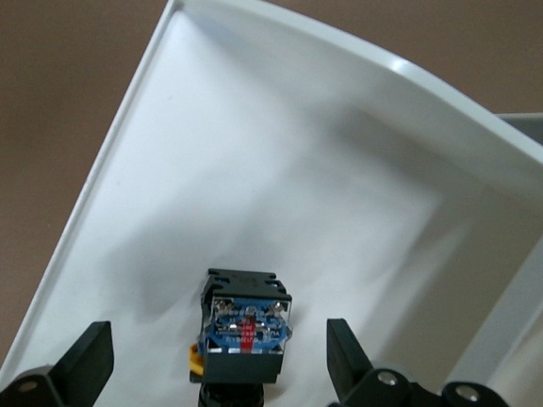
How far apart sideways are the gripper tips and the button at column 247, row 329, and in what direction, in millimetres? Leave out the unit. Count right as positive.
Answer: 12
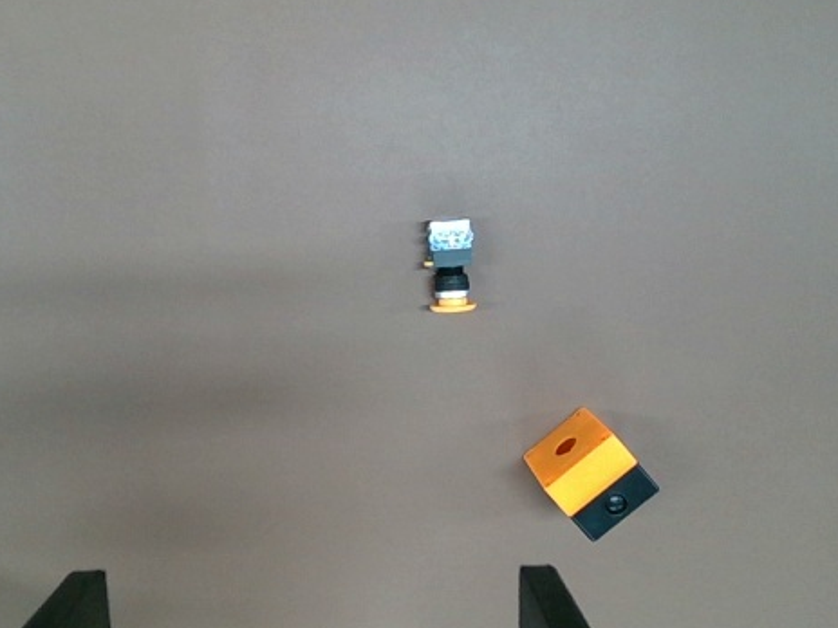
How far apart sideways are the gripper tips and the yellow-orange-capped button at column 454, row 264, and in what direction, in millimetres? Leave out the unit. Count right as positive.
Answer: 91
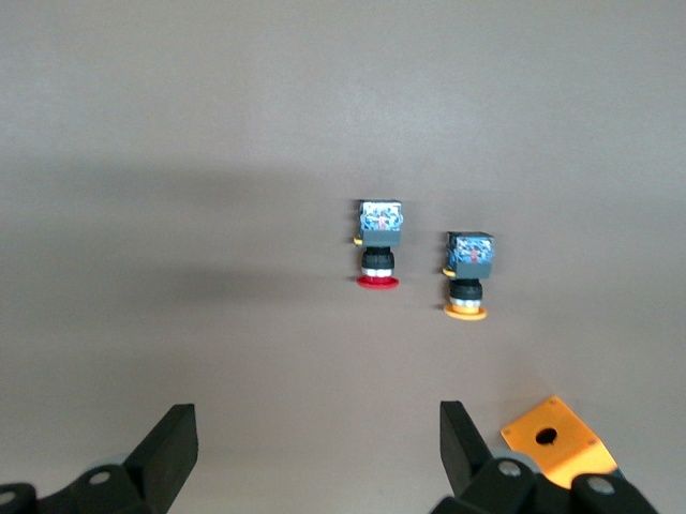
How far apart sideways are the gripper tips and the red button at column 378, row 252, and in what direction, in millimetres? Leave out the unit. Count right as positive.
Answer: 41
